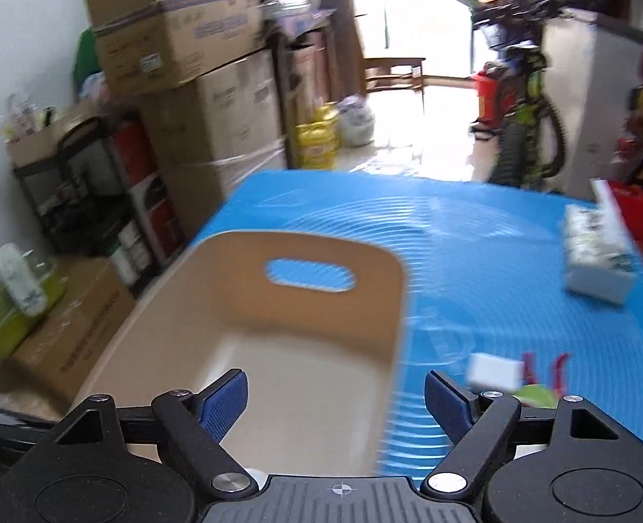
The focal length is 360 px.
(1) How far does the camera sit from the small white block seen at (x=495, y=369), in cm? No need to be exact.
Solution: 30
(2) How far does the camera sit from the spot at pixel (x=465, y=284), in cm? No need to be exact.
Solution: 41
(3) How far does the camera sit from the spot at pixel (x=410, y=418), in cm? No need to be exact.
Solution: 29
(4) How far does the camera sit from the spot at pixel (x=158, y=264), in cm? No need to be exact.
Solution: 122
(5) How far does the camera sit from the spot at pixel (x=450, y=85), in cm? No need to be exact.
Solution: 275
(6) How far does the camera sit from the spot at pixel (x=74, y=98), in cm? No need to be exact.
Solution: 108
